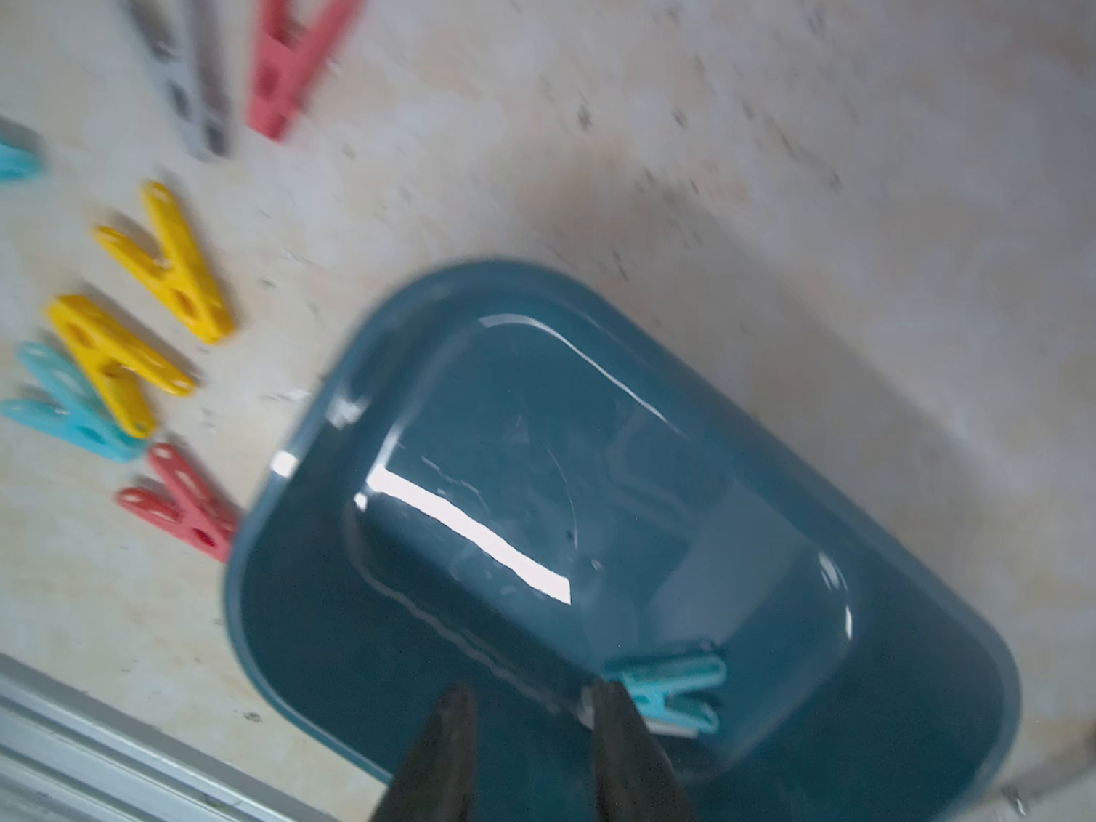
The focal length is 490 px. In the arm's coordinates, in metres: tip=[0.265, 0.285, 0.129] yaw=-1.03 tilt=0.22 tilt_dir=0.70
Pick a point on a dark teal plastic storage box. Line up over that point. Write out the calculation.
Dark teal plastic storage box: pixel (529, 434)
Spot straight below the gripper: (550, 464)
Error right in the picture ≈ -0.008 m
Error up in the picture ≈ 0.012 m
Picture right, in the arm's axes = (cos(yaw), sin(yaw)) = (cos(-1.03), sin(-1.03)) = (0.515, -0.857)
Picture up, in the arm's axes = (-sin(yaw), cos(yaw)) = (0.857, 0.515)
Move = error right × picture right + error up × picture up = -0.008 × (0.515, -0.857) + 0.012 × (0.857, 0.515) = (0.006, 0.013) m
Target = tip + move = (0.265, 0.285) + (0.006, 0.013) = (0.271, 0.298) m
Length of the move = √(0.006² + 0.013²) = 0.014 m
Lined up before the move (within 0.02 m)? 0.014 < 0.02, so yes
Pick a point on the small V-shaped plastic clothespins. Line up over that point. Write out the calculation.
Small V-shaped plastic clothespins: pixel (186, 293)
Spot straight below the gripper: (550, 464)
Error right in the picture ≈ -0.140 m
Error up in the picture ≈ 0.064 m
Picture right, in the arm's axes = (cos(yaw), sin(yaw)) = (cos(-1.03), sin(-1.03)) = (0.515, -0.857)
Picture up, in the arm's axes = (-sin(yaw), cos(yaw)) = (0.857, 0.515)
Move = error right × picture right + error up × picture up = -0.140 × (0.515, -0.857) + 0.064 × (0.857, 0.515) = (-0.017, 0.153) m
Target = tip + move = (0.265, 0.285) + (-0.017, 0.153) = (0.248, 0.438) m
Length of the move = √((-0.017)² + 0.153²) = 0.154 m
Lined up before the move (within 0.02 m)? 0.154 ≥ 0.02, so no
